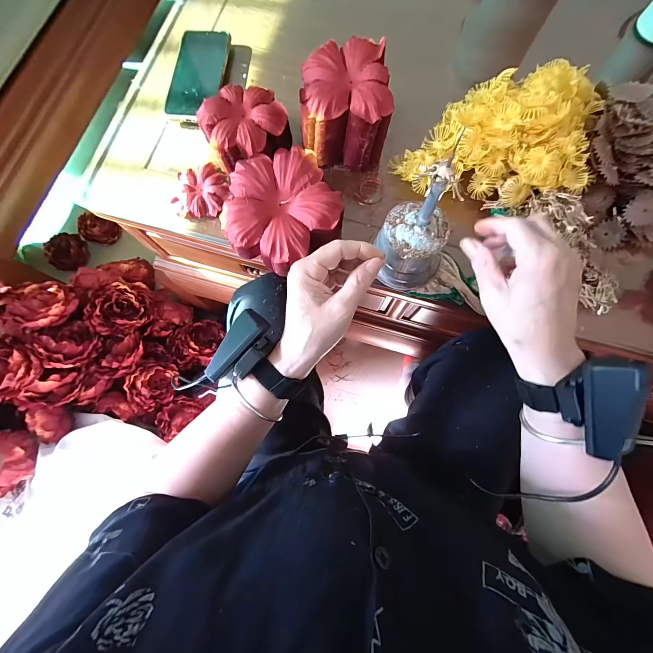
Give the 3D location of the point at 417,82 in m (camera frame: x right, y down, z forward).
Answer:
(0.208, -0.557, 0.700)

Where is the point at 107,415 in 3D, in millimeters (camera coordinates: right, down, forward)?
(-492, 200, 689)

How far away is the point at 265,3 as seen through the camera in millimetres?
487

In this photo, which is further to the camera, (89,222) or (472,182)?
(89,222)

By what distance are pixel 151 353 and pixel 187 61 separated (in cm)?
57.4

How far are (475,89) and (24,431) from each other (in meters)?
1.002

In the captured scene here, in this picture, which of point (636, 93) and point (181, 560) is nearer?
point (181, 560)

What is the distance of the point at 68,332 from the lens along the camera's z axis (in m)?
0.624

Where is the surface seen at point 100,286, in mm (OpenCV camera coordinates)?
(-468, -83, 636)

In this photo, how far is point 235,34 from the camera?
0.481 m

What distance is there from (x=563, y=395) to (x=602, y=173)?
0.286 m

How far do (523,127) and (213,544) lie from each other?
18.85 inches

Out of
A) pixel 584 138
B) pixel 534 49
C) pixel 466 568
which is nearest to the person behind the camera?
pixel 466 568

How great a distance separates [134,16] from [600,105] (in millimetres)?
1107

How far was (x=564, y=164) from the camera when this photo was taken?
1.103 feet

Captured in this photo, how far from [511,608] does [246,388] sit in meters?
0.237

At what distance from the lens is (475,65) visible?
65.8 centimetres

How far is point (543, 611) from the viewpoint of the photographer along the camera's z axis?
0.575ft

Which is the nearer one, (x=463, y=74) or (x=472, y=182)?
(x=472, y=182)

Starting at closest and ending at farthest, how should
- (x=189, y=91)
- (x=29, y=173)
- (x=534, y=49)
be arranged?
1. (x=189, y=91)
2. (x=534, y=49)
3. (x=29, y=173)

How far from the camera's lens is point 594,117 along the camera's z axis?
1.186 feet

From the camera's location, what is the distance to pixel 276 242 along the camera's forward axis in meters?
0.338

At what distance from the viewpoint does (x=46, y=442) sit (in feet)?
2.067
